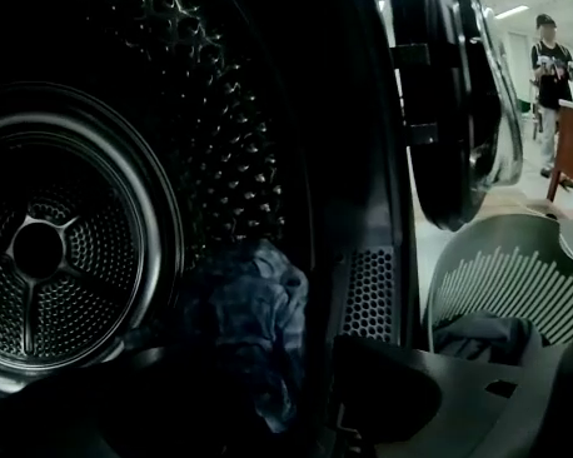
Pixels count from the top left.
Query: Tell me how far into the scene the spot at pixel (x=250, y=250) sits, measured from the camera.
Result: roughly 11.5 inches
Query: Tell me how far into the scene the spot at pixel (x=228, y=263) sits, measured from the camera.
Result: roughly 11.5 inches
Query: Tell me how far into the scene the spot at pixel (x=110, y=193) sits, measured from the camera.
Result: roughly 11.5 inches
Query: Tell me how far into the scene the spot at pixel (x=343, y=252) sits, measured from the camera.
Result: roughly 6.8 inches
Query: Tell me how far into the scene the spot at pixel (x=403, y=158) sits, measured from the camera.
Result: roughly 5.7 inches
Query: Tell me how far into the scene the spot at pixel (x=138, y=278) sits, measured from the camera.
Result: roughly 13.1 inches
